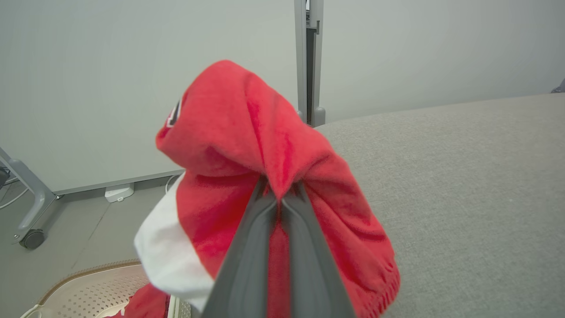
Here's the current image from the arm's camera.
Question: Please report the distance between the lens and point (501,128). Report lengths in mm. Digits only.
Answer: 348

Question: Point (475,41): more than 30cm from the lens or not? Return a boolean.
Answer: true

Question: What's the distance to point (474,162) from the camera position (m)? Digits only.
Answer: 0.293

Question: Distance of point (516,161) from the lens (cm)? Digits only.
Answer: 28.4

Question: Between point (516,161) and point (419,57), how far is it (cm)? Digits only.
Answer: 50.8

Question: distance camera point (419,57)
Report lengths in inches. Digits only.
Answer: 26.1

